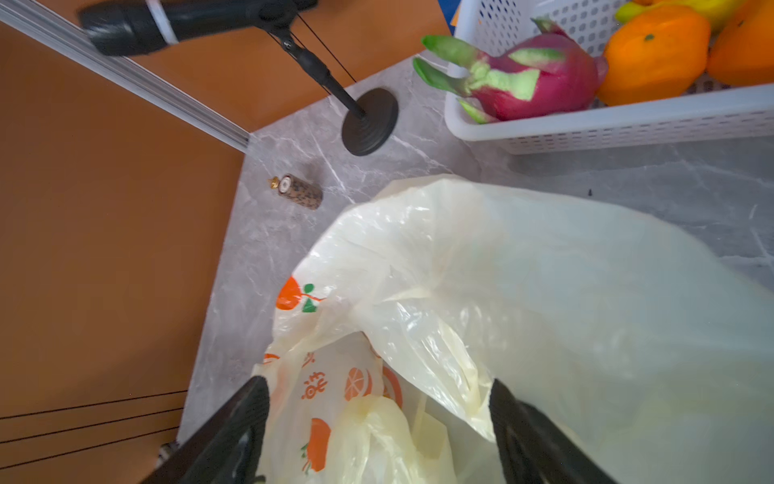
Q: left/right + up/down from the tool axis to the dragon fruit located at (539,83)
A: Right by 0.133m and up by 0.091m.
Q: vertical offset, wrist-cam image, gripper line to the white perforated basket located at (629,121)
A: Up by 0.069m.
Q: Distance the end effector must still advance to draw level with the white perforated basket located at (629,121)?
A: Around 0.128m.
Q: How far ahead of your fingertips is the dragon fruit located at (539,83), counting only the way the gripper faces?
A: Around 0.183m.
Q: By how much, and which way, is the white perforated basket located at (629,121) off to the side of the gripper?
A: Right by 0.168m.
